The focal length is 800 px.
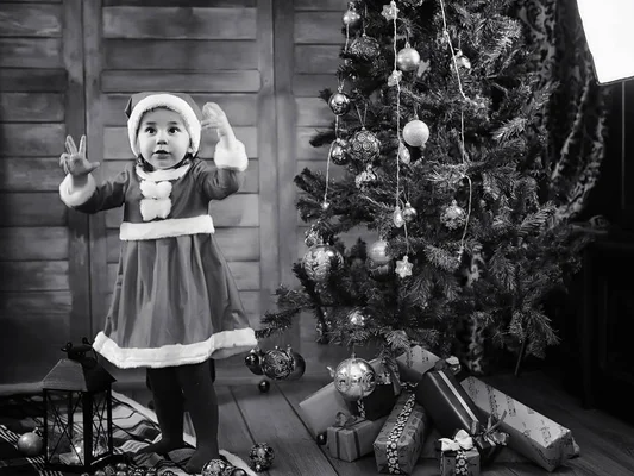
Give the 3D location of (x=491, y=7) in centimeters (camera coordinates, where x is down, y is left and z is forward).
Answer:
(-64, -49, 223)

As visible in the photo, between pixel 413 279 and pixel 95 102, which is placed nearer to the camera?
pixel 413 279

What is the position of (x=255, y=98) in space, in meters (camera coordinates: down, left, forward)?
(-0.54, 0.24, 3.09)

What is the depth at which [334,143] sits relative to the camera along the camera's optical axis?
92.5 inches

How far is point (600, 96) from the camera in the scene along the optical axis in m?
2.94

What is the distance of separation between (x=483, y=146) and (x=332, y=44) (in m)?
1.03

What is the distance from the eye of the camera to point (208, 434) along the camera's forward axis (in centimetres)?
212

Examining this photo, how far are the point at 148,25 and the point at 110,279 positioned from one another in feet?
3.20

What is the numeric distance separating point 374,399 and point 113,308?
2.57 ft

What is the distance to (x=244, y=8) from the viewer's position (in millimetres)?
3057

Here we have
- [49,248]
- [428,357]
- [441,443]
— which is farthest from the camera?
[49,248]

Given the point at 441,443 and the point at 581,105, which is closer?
the point at 441,443

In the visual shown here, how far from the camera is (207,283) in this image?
6.98ft

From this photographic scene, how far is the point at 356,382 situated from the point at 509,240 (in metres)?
0.59

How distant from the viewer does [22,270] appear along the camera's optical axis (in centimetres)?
302

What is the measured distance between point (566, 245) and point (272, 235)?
115cm

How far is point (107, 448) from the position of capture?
2.28 metres

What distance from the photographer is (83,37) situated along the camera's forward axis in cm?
301

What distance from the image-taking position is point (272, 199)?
10.2ft

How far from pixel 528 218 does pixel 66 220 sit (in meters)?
1.75

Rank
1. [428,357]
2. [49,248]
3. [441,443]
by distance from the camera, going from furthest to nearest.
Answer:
[49,248] → [428,357] → [441,443]

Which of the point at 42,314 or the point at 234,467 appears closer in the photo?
the point at 234,467

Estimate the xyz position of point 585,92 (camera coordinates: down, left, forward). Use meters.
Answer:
(-0.54, -1.00, 2.98)
